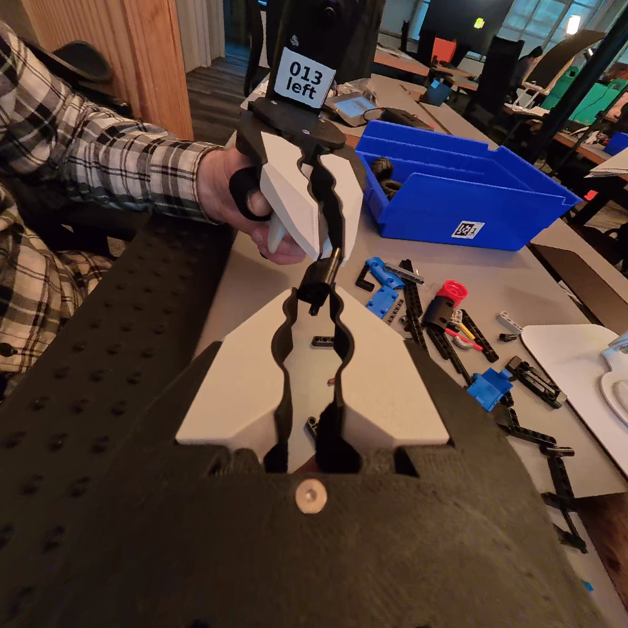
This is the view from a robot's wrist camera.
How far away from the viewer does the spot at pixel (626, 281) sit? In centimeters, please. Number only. 46.9
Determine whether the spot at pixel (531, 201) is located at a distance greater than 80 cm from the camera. No.
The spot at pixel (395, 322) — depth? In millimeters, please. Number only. 299
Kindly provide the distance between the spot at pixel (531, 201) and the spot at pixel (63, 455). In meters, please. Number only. 0.563
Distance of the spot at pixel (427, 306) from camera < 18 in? Yes.
